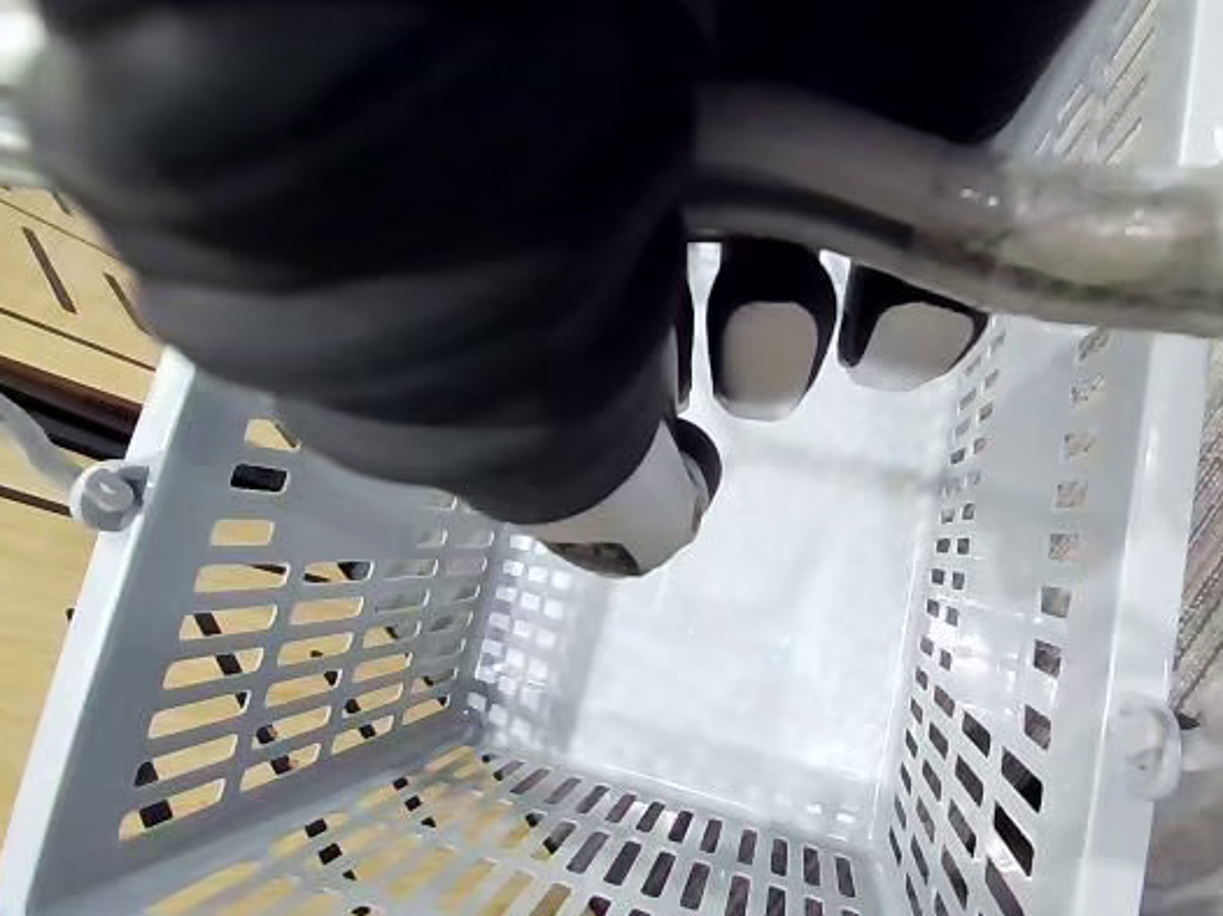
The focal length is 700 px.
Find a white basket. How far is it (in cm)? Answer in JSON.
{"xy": [835, 723], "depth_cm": 33.2}
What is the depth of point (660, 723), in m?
0.339
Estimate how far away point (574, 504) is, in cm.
8.7
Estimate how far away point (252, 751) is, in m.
0.238
